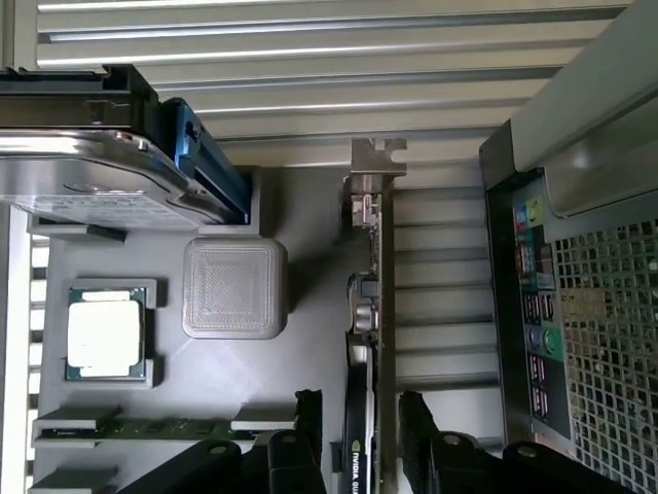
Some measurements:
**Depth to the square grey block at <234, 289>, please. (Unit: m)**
Around 0.112 meters.

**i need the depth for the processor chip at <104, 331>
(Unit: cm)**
It's about 23.6 centimeters away.

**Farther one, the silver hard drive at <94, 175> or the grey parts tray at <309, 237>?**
The grey parts tray is farther.

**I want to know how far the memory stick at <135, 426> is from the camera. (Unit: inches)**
I'd say 9.2 inches.

